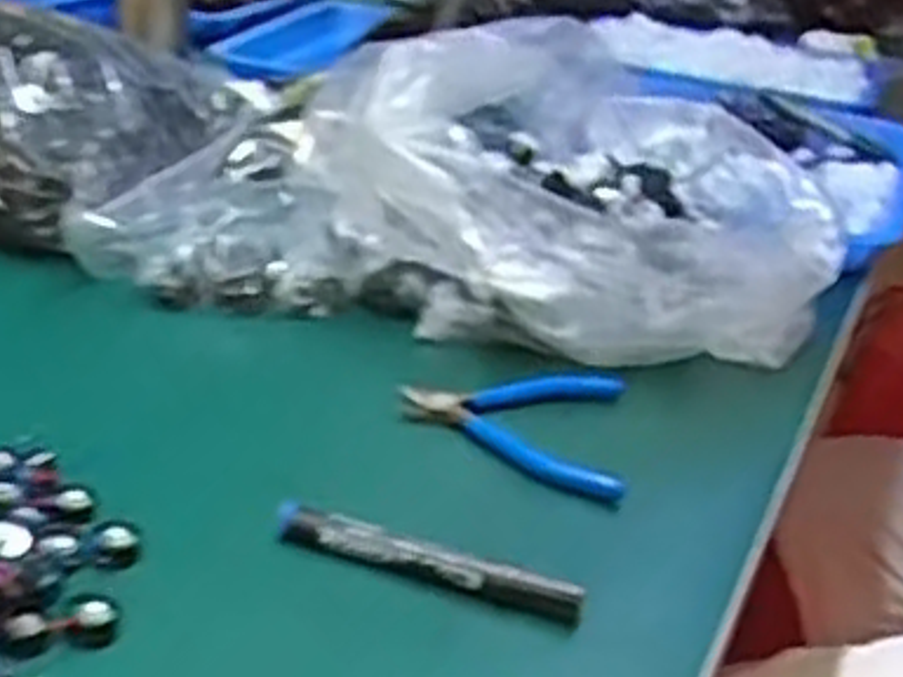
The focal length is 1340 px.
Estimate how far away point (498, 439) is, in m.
0.693
